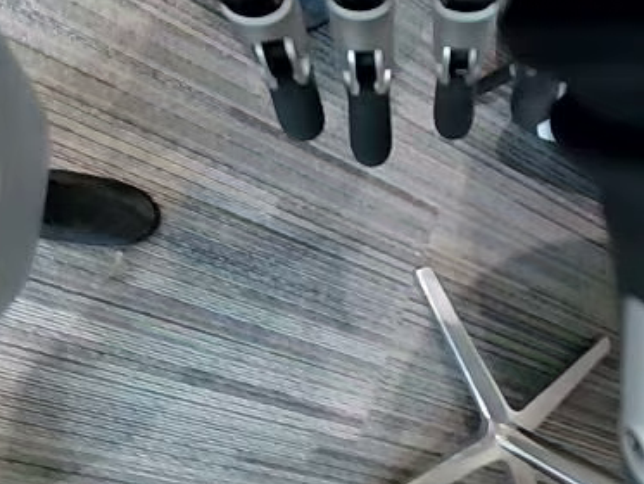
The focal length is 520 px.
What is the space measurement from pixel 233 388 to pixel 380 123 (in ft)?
1.556

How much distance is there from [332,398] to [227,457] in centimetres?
12.4

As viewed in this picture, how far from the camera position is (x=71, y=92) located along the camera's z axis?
552 millimetres

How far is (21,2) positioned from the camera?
0.542 m

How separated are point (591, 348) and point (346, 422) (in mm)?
364

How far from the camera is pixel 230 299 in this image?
0.585m

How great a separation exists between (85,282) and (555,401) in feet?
1.820

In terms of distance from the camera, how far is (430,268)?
2.101 ft

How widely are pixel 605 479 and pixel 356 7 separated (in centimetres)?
47.8

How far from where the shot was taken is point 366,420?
24.40 inches

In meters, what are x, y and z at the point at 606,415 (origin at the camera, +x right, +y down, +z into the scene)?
(0.412, 0.254, 0.692)

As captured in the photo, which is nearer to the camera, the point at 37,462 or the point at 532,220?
the point at 37,462

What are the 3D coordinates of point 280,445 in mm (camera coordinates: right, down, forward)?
(-43, 226, 599)

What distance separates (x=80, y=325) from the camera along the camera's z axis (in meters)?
0.557

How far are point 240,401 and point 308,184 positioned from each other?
24.9cm

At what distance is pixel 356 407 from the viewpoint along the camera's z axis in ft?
2.024

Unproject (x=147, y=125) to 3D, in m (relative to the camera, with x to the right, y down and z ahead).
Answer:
(-0.168, -0.116, 0.566)

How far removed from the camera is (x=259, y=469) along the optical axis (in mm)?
594

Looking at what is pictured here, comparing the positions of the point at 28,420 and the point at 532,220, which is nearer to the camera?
the point at 28,420

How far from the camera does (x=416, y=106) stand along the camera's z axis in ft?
2.103
